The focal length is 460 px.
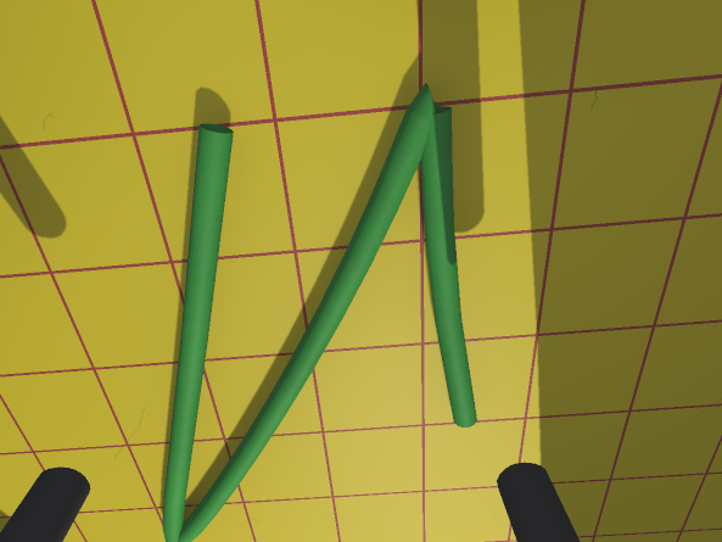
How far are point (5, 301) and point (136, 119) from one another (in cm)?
6.1

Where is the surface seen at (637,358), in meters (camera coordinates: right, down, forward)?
(0.075, 0.024, 0.128)

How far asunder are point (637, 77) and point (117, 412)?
0.15m

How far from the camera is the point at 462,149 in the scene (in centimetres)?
9.9

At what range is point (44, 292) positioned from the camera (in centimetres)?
11.0

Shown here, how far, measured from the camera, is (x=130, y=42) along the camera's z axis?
8.6 cm

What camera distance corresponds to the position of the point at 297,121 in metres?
0.10

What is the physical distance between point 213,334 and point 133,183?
0.04 meters

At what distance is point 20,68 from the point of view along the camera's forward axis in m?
0.09

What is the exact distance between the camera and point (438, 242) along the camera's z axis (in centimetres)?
10.2

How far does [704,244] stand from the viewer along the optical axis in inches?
4.43

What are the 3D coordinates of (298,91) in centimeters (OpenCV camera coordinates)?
(-1.3, -3.6, 9.2)

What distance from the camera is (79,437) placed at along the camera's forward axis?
0.438 ft

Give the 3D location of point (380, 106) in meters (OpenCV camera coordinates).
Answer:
(0.004, -0.034, 0.094)

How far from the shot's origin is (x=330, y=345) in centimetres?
12.2
